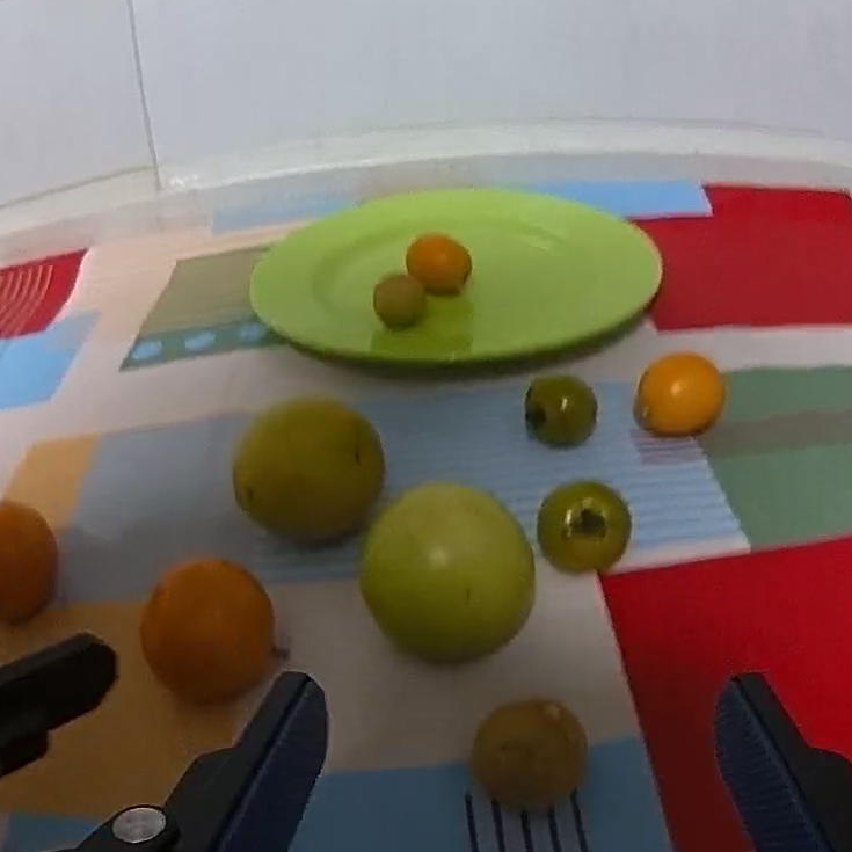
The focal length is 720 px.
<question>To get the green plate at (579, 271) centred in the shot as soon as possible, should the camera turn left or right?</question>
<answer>right</answer>
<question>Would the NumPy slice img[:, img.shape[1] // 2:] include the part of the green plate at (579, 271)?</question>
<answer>yes</answer>
